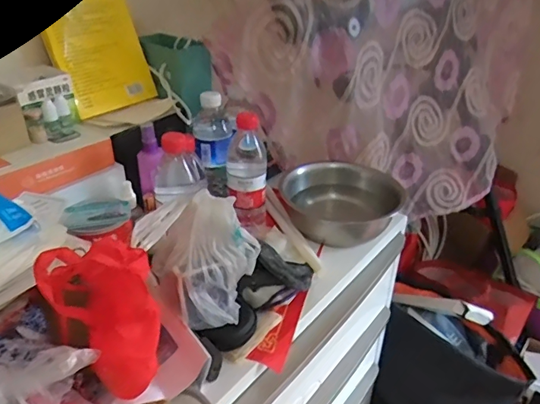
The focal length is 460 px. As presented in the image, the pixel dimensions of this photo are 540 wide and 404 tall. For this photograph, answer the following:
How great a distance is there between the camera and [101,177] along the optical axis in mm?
646

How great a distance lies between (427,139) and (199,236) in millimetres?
641

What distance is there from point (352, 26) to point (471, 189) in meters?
0.543

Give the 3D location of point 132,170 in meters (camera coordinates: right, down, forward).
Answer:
(-0.198, -0.045, 0.660)

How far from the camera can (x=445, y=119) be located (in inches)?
38.76

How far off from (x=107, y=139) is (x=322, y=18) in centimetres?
36.1

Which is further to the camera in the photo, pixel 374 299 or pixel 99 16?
pixel 374 299

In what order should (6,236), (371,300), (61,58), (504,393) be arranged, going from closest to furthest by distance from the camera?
(6,236) < (61,58) < (371,300) < (504,393)

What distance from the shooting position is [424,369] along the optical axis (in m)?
1.050

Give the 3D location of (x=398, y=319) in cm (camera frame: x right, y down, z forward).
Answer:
(29.8, 27.2, 106.3)

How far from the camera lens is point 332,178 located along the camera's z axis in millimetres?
822

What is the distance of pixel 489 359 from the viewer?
1.057m

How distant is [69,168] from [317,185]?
16.14 inches

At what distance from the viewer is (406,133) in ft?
3.049

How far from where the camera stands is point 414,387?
1.054 metres

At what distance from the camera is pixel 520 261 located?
1324mm

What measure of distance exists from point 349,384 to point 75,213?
704 mm

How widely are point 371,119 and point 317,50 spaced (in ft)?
0.597

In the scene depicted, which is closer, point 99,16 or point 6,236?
point 6,236

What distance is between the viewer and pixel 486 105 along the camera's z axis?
1.102m

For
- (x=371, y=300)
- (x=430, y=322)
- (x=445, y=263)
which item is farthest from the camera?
(x=445, y=263)

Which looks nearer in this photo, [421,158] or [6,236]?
[6,236]

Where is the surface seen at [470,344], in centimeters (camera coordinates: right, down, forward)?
(48.5, 34.6, 111.2)
